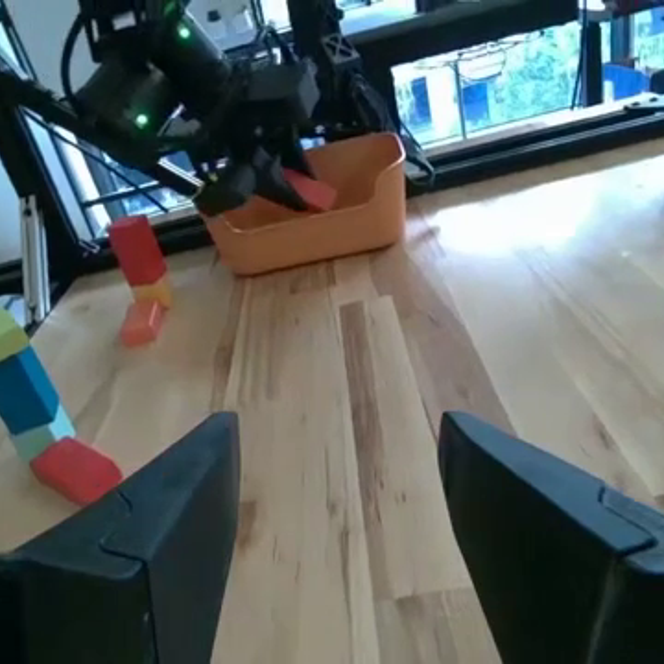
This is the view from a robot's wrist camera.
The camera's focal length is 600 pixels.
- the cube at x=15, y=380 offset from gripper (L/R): Left 19 cm.
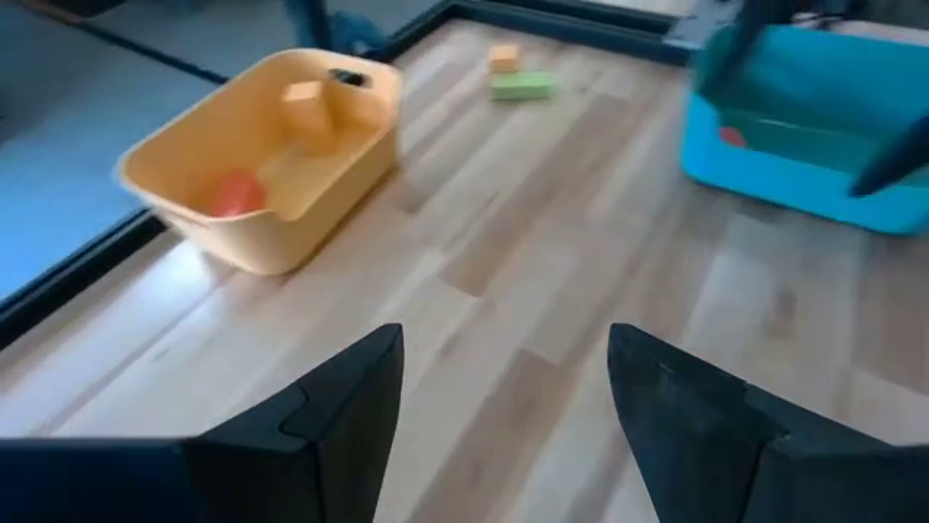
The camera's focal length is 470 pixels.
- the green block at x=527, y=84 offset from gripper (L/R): Right 5 cm.
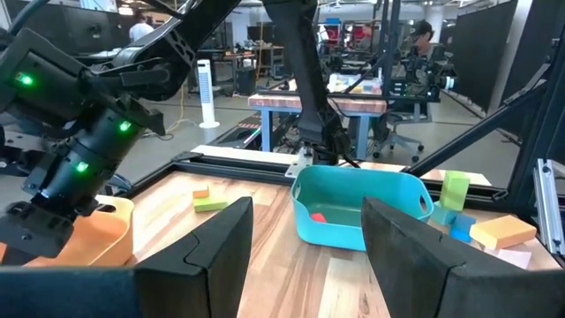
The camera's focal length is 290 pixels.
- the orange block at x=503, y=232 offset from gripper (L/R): Right 22 cm.
